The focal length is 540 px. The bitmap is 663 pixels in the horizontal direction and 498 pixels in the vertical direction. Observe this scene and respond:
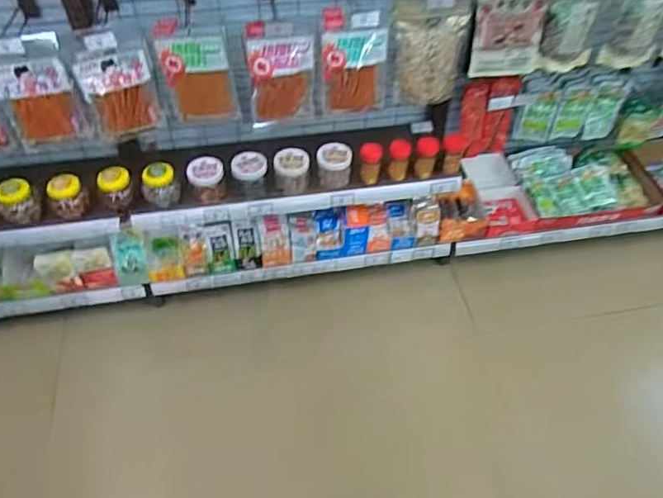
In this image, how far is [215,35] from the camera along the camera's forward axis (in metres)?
1.177

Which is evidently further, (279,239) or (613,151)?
(613,151)

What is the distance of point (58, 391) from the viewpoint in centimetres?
143.0

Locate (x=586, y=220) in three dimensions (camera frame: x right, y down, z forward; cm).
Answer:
(77.9, -8.6, 164.9)

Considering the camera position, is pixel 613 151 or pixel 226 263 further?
pixel 613 151

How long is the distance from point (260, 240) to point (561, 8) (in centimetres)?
93.4

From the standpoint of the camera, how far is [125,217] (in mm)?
1358

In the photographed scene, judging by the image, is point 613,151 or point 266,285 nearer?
point 266,285

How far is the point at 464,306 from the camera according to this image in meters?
1.689

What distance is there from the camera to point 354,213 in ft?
4.904

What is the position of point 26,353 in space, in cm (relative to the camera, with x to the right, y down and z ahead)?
(-85.1, 29.0, 148.8)

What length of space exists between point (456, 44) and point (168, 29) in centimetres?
65.1

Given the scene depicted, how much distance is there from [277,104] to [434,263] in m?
0.719

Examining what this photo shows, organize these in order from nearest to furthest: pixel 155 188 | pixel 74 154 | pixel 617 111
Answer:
pixel 155 188, pixel 74 154, pixel 617 111

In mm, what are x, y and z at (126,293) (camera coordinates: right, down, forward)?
(-562, 122, 1470)

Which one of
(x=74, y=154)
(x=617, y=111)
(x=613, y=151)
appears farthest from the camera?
(x=613, y=151)

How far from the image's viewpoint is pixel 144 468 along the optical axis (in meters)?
1.407

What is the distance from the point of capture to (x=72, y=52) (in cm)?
113.7

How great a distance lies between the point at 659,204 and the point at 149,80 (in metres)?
1.499

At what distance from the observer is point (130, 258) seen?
1.439 meters

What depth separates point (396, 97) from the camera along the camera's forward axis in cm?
136.5

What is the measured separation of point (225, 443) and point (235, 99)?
0.869 metres

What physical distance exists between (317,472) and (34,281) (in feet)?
2.909
